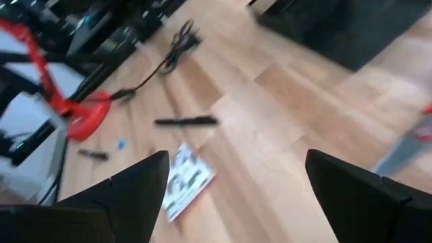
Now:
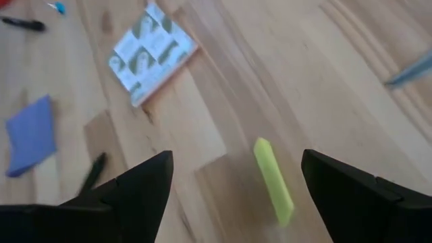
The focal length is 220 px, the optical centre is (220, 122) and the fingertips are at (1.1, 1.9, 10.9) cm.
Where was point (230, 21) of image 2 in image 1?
[235, 156]
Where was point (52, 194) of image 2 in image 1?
out of view
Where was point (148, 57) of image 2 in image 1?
[180, 182]
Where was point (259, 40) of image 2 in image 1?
[255, 170]
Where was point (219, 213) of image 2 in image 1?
out of view
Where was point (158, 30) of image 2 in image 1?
[187, 163]
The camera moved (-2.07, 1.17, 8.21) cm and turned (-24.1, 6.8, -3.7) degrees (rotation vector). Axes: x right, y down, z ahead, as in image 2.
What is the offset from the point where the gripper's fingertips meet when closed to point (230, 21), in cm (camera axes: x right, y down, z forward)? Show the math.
Match in image 1: (235, 156)
Lens distortion: small
With the camera's turn undone = (235, 156) rotated by (24.1, -6.8, 3.7) degrees = (209, 62)
Disparity in y = 62 - 21 = 41 px
Pixels from centre = 62 - 122 = -60 px
Depth = (focal length · move down - pixels from centre · move ahead) / disparity = (220 · 1.17 - (-60) · 8.21) / 41 = (257.4 - (-492.6)) / 41 = 750 / 41 = 18.3 cm
Right of the camera = (x - centre x) · depth / focal length = (230 - 220) · 18.3 / 220 = 0.8 cm
Down from the camera = (y - centre y) · depth / focal length = (21 - 122) · 18.3 / 220 = -8.4 cm
Offset = (right, down, depth) - fingertips = (0.8, -8.4, 18.3) - (1.1, 1.9, 10.9) = (-0.3, -10.3, 7.4) cm
Between the fingers? no
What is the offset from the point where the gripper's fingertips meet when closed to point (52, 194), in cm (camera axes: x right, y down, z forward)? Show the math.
Match in image 1: out of view, so can't triangulate
Estimated depth ≈ 22.8 cm
Right of the camera ≈ -17.7 cm
Down from the camera ≈ 7.6 cm
Offset = (right, down, depth) - fingertips = (-17.7, 7.6, 22.8) - (1.1, 1.9, 10.9) = (-18.8, 5.7, 11.9) cm
Between the fingers? no
